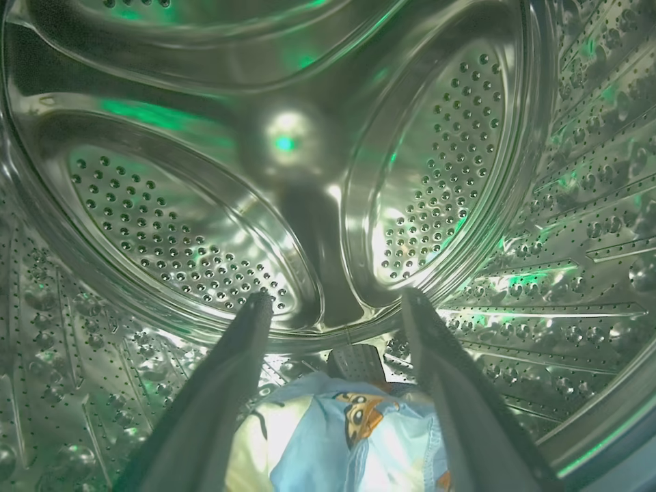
The depth of the point at (614, 213) is 26 cm.
The point at (452, 273) sits 39 cm from the camera.
The depth at the point at (655, 426) is 11 cm.
The distance between the lens and the point at (479, 264) is 39 cm.
In this photo, of the point at (607, 220) and the point at (534, 54), the more distant one is the point at (534, 54).
In camera coordinates, the point at (572, 102) has a depth of 30 cm.
The real-world distance between the point at (572, 102) and the point at (607, 220) is approximately 12 cm.
